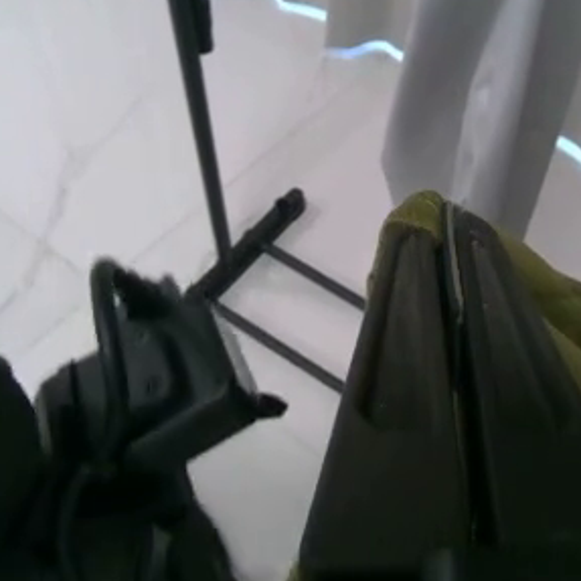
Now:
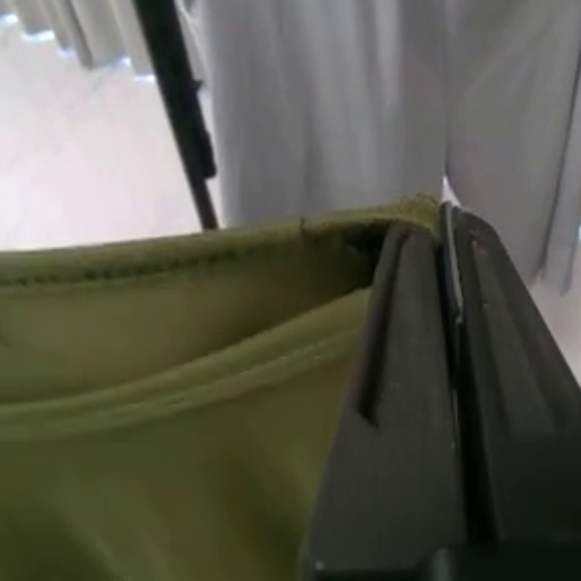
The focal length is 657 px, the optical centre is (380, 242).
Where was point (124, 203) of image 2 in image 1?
[94, 79]
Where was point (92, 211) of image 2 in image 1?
[57, 84]
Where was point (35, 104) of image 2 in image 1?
out of view
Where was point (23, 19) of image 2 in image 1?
out of view
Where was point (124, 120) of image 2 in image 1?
out of view
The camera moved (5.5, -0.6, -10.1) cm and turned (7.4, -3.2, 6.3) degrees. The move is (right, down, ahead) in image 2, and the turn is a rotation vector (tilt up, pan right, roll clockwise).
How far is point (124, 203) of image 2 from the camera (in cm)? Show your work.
In image 1: (94, 79)
Lens distortion: small
Without the rotation = (94, 79) rotated by (-7.4, 3.2, -6.3) degrees = (131, 198)
Disparity in x = 131 - 124 = 7 px, too small to triangulate
Depth ≈ 154.2 cm
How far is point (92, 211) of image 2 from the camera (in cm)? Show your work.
In image 1: (57, 84)
Lens distortion: small
Without the rotation = (57, 84) rotated by (-7.4, 3.2, -6.3) degrees = (97, 207)
Disparity in x = 97 - 92 = 5 px, too small to triangulate
Depth ≈ 152.7 cm
